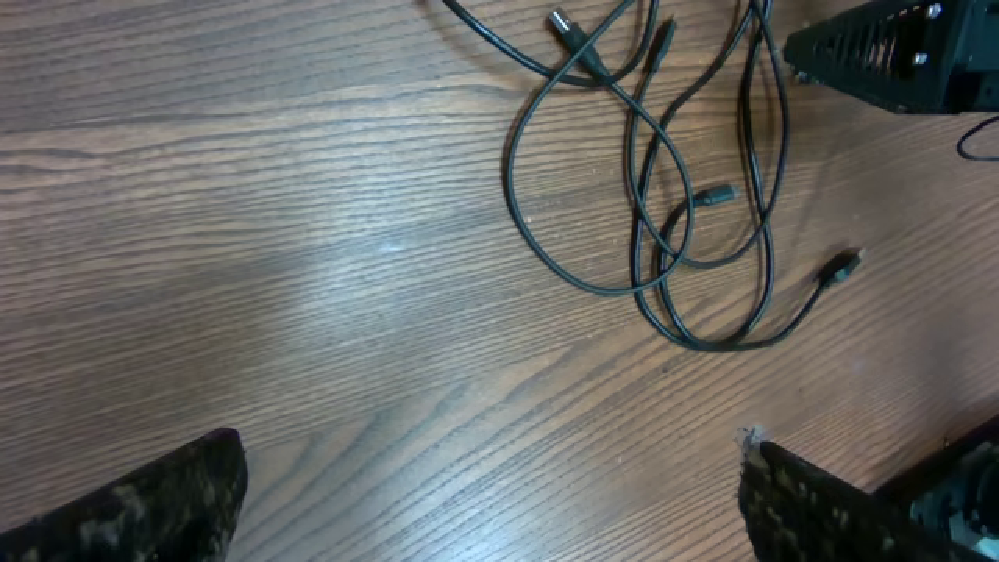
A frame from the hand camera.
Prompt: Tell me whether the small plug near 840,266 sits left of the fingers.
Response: Nope.

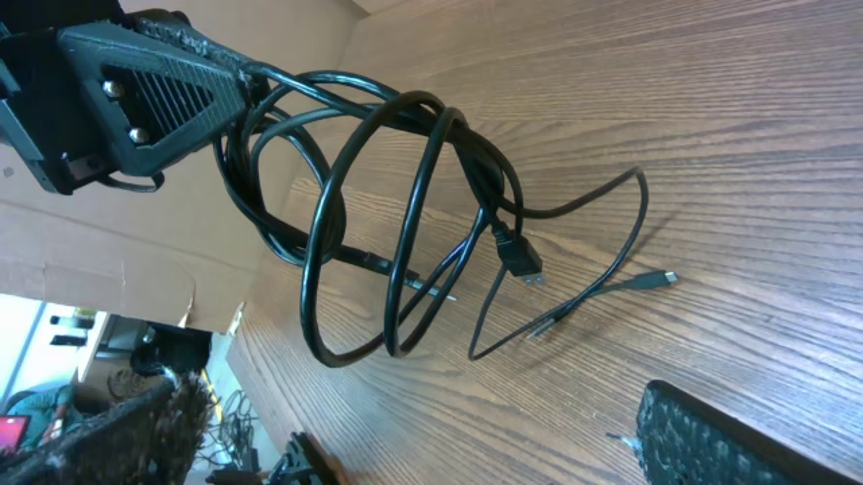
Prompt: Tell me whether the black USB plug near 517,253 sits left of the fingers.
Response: Nope.

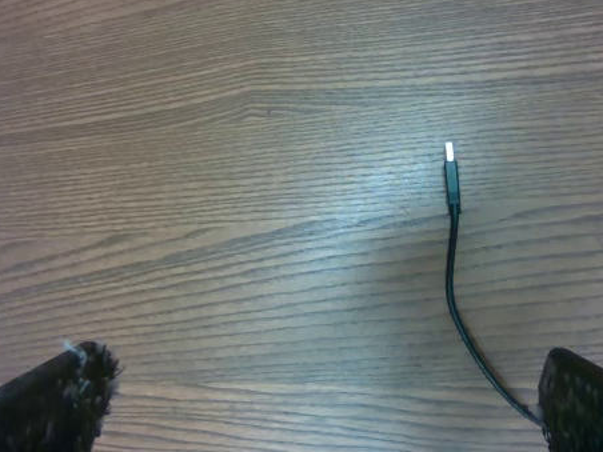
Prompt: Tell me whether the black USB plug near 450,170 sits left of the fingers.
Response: Nope.

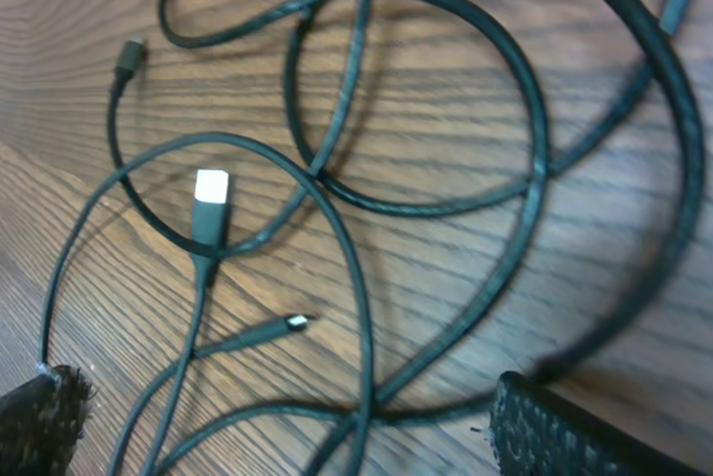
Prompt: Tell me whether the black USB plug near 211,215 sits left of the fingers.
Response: Yep.

